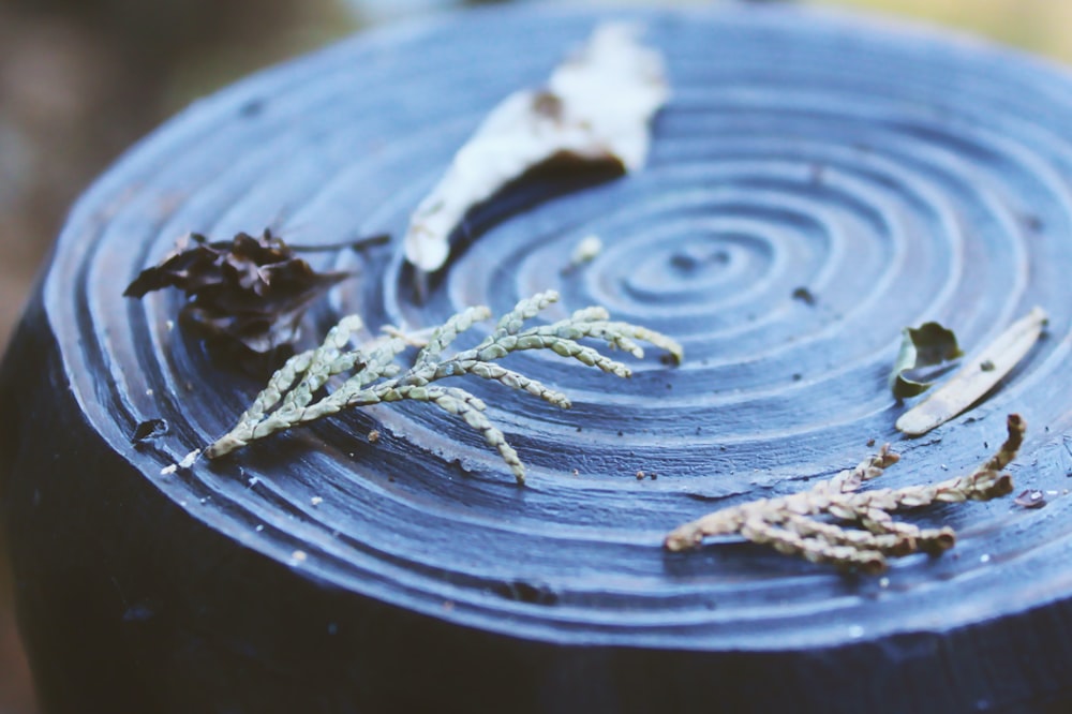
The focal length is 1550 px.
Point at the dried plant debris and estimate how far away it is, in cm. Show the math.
Location: (436, 368)
Opposite edges: (205, 451), (674, 342)
Span in the image = sqrt((674 - 205)^2 + (451 - 342)^2) = 481 px
Physical span ≈ 5.4 cm
Depth = focal length * physical span / span in the image = 1550 * 5.4 / 481 = 17.4 cm
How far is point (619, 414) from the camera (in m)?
0.176
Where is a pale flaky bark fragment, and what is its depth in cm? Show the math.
Location: (549, 131)
Opposite edges: (405, 236), (658, 54)
Span in the image = sqrt((658 - 405)^2 + (236 - 54)^2) = 312 px
Physical span ≈ 4.6 cm
Depth = focal length * physical span / span in the image = 1550 * 4.6 / 312 = 22.9 cm
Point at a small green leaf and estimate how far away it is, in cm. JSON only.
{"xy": [923, 359], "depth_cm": 18.2}
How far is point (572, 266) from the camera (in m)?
0.204
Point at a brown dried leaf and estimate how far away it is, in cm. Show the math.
Location: (239, 287)
Opposite edges: (143, 272), (346, 277)
Span in the image = sqrt((346 - 143)^2 + (277 - 272)^2) = 203 px
Physical span ≈ 2.4 cm
Depth = focal length * physical span / span in the image = 1550 * 2.4 / 203 = 18.3 cm
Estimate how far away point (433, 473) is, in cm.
16.8
